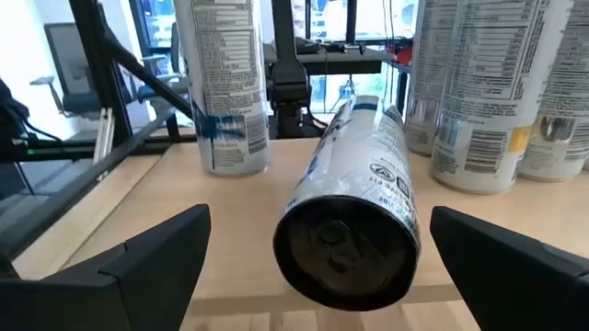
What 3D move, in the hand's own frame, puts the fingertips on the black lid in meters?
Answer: The move is 0.007 m right, 0.017 m down and 0.002 m forward.
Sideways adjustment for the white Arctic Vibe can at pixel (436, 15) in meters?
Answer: 0.088 m right, roughly.
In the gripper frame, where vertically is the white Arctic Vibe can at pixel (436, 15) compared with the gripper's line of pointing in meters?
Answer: Roughly 0.083 m up.
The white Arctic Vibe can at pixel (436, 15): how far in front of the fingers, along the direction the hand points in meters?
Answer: Looks like 0.145 m.
